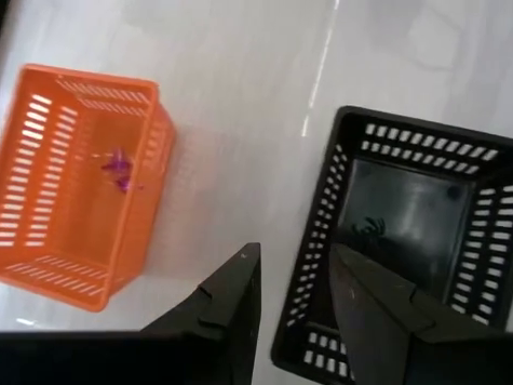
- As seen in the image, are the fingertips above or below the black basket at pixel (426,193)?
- below
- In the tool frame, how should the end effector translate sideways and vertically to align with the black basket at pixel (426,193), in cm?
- 10.1 cm right; 2.3 cm down
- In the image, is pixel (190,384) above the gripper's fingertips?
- no
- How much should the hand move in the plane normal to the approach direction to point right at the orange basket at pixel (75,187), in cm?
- 17.1 cm left; 3.7 cm down
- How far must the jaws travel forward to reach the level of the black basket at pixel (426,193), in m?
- around 0.131 m
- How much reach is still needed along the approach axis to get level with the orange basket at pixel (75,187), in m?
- around 0.183 m
